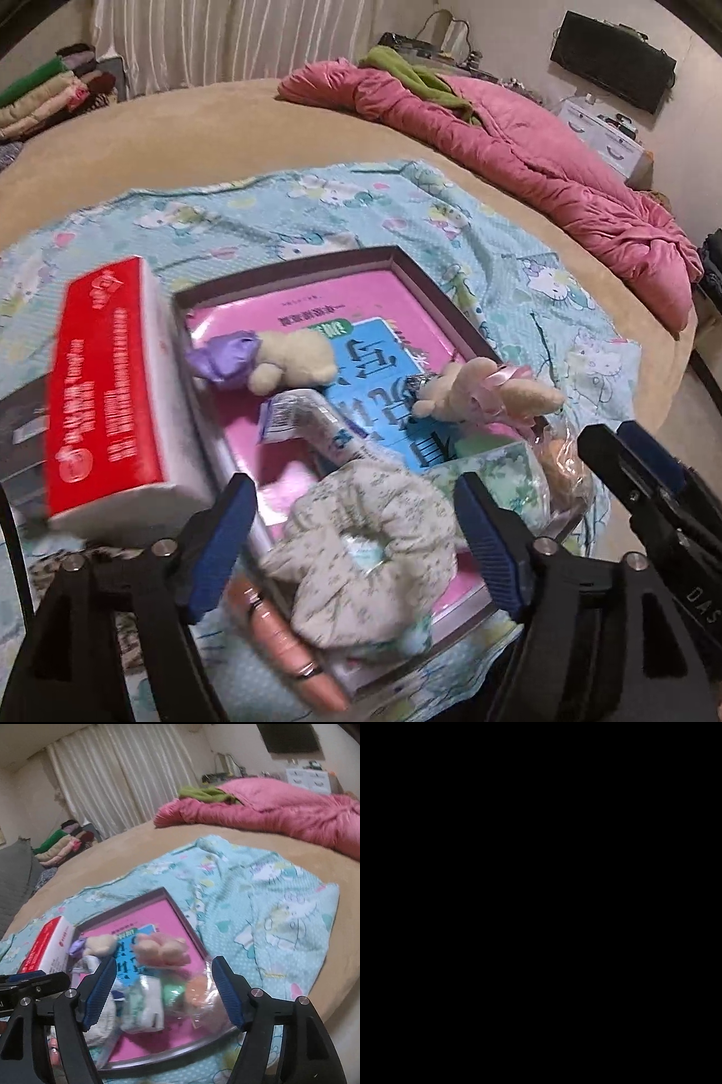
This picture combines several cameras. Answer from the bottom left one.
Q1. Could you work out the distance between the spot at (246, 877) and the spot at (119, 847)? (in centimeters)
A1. 88.5 cm

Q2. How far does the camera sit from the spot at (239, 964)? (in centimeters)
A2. 20.2 cm

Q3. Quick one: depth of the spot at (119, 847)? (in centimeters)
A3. 99.2 cm

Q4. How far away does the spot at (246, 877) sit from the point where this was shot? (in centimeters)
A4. 33.9 cm

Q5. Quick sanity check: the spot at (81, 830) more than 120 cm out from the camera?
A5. yes

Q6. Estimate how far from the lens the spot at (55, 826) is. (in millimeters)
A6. 1965 mm

